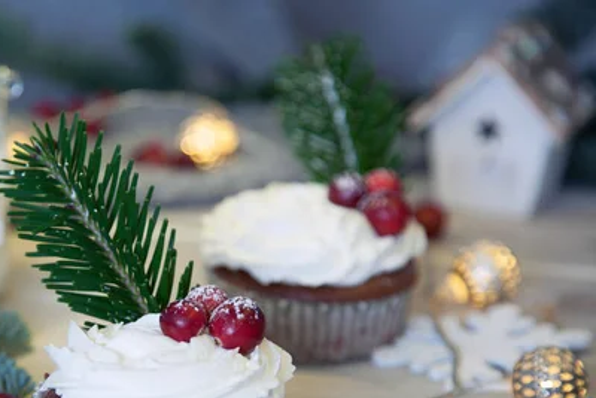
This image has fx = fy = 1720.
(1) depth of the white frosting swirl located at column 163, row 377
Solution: 47.7 cm.
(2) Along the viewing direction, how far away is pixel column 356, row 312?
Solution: 58.4 cm.
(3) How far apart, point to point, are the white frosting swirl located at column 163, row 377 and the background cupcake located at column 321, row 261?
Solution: 11.5 cm.
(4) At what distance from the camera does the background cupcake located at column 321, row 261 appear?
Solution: 57.3 cm.
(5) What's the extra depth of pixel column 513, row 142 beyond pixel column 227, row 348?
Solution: 24.6 cm.
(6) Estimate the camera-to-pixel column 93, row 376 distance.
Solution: 48.1 cm.
